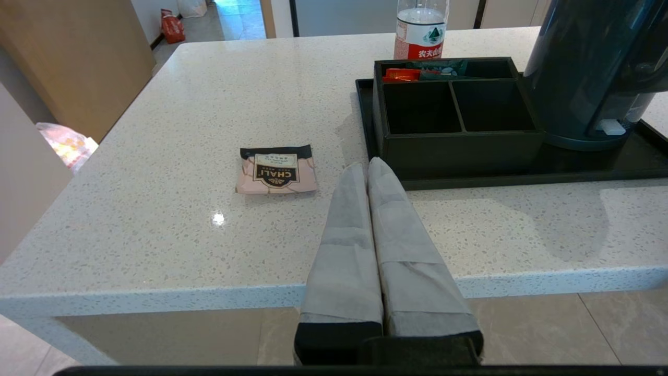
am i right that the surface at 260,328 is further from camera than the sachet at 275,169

yes

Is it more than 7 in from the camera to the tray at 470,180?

yes

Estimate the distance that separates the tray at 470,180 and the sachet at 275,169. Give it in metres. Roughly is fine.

0.22 m

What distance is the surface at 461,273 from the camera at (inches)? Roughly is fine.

12 in

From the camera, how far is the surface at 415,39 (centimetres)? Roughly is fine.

42 cm

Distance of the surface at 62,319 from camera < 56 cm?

yes

